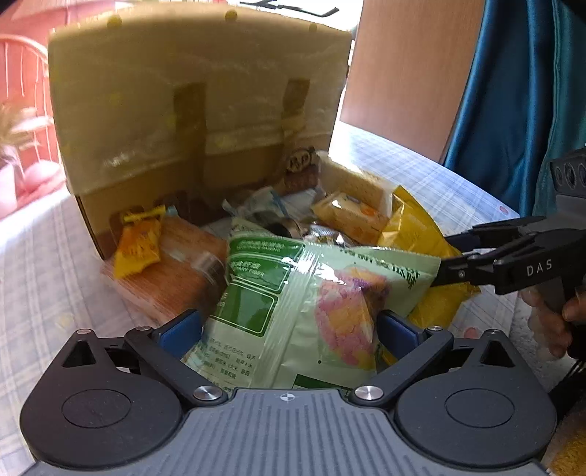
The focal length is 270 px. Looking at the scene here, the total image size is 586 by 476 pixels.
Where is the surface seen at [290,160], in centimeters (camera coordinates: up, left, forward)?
(10.0, -0.4, 30.7)

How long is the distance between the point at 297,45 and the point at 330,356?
0.837ft

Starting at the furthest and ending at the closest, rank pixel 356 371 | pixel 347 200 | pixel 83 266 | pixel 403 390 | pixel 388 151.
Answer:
1. pixel 388 151
2. pixel 347 200
3. pixel 83 266
4. pixel 356 371
5. pixel 403 390

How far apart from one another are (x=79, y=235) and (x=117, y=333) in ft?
0.497

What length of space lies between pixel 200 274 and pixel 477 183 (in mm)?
624

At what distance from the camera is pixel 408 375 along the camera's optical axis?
0.065m

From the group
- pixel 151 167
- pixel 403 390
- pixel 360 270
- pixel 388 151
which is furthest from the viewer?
pixel 388 151

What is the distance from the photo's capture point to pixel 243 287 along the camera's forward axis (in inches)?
4.96

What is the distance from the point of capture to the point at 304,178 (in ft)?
1.134

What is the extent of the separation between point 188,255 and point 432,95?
615 millimetres

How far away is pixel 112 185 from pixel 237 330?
16.9 cm

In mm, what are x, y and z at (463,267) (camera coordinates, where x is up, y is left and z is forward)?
(-14, -117, 155)

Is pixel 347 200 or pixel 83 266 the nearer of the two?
pixel 83 266

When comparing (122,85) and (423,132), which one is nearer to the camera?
(122,85)

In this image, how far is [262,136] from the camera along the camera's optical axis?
0.847 ft

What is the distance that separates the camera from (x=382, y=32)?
485mm

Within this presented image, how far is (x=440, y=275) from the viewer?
165mm

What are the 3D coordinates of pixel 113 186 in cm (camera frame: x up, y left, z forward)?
(5.1, 14.5, 19.2)

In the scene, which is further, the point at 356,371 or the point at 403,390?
the point at 356,371

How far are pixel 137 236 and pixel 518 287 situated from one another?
0.275 m

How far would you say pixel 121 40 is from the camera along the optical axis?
119 millimetres

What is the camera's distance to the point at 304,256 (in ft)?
0.427

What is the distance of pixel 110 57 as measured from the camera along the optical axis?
0.124 meters
